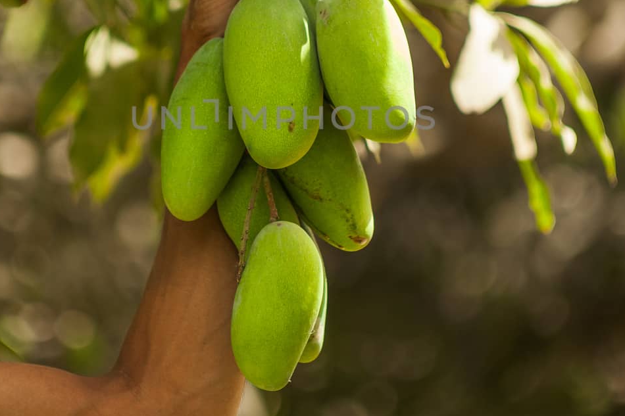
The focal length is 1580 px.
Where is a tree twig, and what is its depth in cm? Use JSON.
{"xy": [249, 221], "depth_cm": 106.4}
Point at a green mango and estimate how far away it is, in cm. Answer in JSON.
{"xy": [273, 75], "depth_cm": 102.0}
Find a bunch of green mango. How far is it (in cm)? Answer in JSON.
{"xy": [287, 149], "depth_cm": 101.7}
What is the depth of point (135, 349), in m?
1.175
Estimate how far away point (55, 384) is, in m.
1.139
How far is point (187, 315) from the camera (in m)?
1.142
